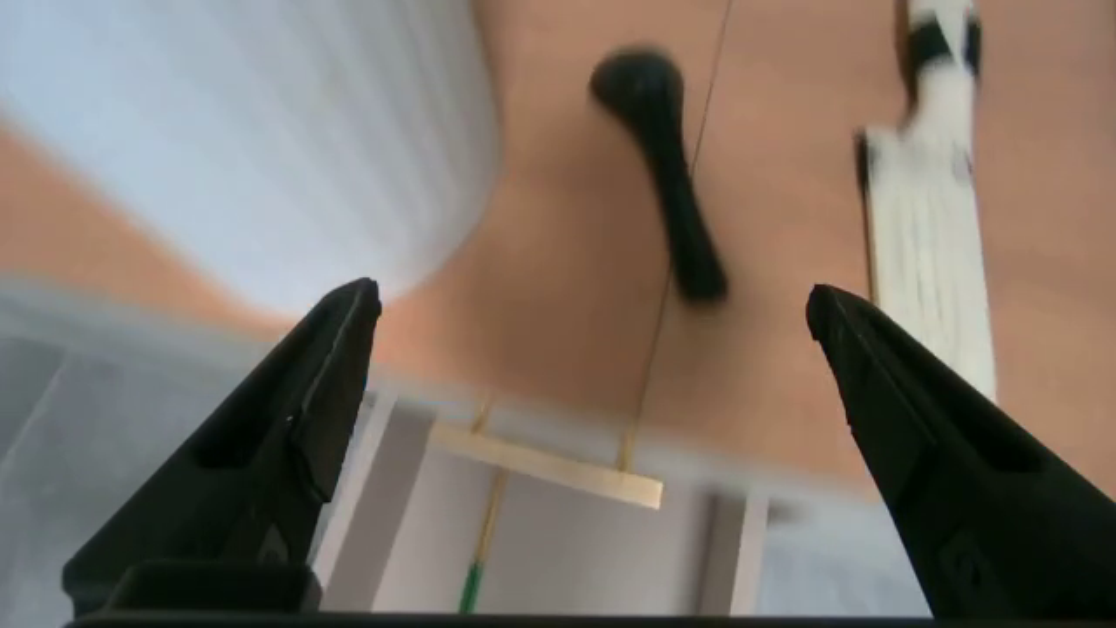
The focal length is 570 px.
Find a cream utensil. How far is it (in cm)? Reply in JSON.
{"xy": [933, 192], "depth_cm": 29.8}
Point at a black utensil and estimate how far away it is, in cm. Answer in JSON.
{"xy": [663, 175], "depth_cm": 29.8}
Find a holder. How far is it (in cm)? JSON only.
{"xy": [227, 140], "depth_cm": 16.7}
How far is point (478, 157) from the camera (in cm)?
27.1
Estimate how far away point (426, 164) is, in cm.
22.5
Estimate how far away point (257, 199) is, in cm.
19.4
